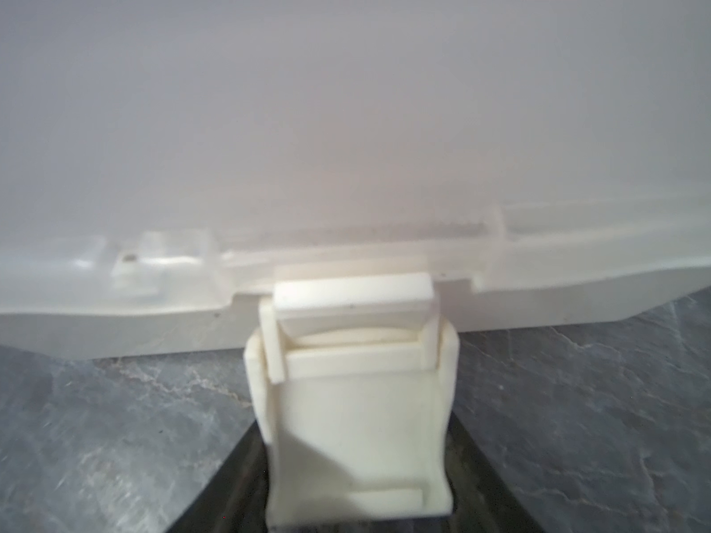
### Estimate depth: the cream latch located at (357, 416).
0.08 m, roughly.

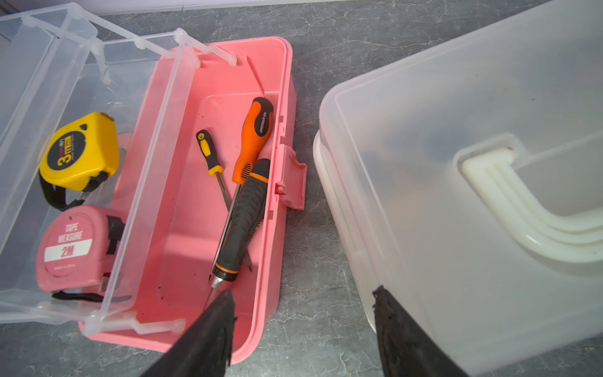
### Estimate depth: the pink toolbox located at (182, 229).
0.25 m, roughly.

